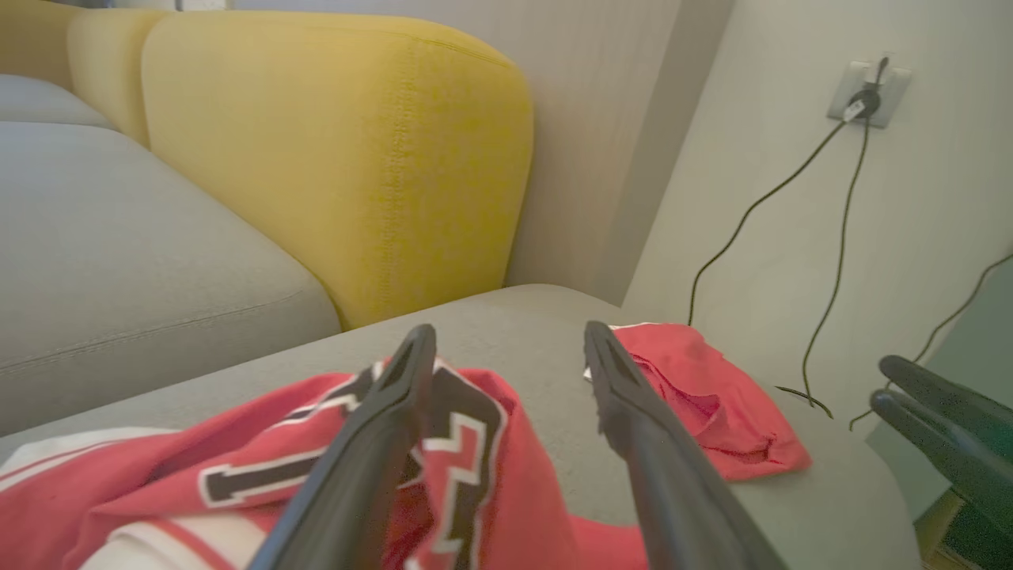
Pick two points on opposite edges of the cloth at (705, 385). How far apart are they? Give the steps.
True span ≈ 15.9 cm
Opposite edges: (658, 324), (774, 474)
Apparent span = √((774 − 658)² + (474 − 324)²) = 190 px
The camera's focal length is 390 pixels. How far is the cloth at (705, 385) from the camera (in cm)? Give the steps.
Depth = focal length × true span ÷ apparent span = 390 × 15.9 ÷ 190 = 32.6 cm
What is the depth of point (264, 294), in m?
0.470
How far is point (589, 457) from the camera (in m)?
0.278
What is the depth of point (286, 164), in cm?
58.7
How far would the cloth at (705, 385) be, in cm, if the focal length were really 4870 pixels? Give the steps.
Depth = focal length × true span ÷ apparent span = 4870 × 15.9 ÷ 190 = 407.5 cm
